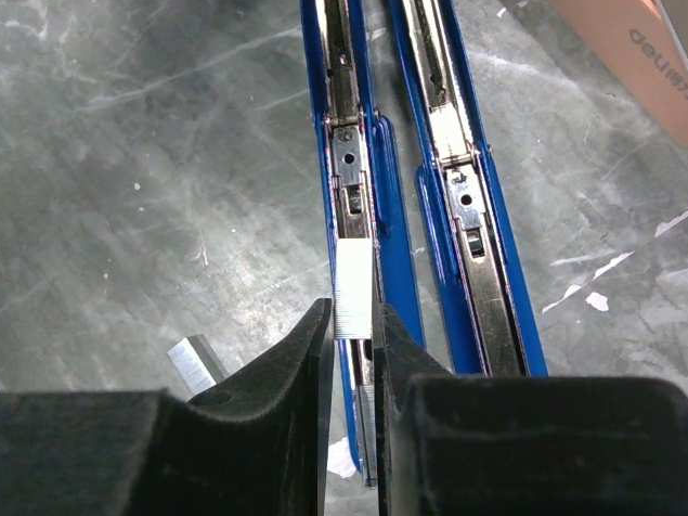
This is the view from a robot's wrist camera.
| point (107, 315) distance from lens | 22.7 cm |
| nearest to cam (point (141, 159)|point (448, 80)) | Point (448, 80) |
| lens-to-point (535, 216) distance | 18.5 cm |
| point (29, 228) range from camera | 23.8 cm |
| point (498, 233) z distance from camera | 16.2 cm |
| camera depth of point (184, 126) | 22.1 cm |
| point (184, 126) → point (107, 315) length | 9.6 cm |
